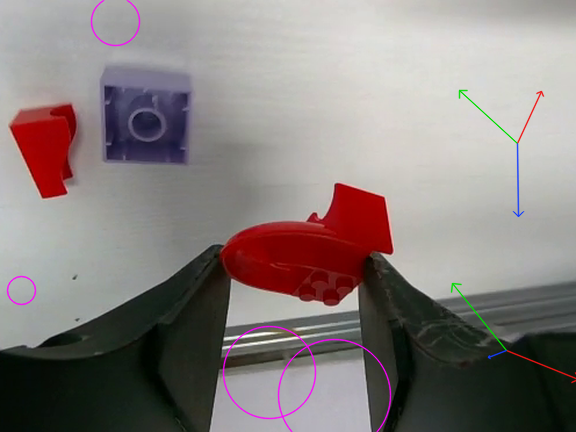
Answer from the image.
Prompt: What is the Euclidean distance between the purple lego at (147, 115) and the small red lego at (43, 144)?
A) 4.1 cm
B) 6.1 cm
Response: A) 4.1 cm

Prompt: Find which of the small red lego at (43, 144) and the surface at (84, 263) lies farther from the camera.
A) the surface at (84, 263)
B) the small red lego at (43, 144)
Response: A) the surface at (84, 263)

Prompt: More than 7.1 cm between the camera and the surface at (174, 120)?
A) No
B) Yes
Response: B) Yes

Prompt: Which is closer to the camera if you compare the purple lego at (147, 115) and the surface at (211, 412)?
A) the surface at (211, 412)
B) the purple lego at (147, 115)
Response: A) the surface at (211, 412)

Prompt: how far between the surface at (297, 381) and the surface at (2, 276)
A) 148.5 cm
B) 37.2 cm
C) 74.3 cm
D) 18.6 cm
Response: D) 18.6 cm

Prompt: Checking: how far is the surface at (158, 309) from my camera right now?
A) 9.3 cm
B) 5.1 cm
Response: A) 9.3 cm

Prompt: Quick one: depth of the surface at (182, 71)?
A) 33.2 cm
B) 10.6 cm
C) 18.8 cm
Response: C) 18.8 cm

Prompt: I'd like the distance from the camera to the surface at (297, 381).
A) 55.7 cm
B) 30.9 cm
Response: B) 30.9 cm

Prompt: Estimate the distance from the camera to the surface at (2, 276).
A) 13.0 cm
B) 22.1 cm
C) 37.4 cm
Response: B) 22.1 cm

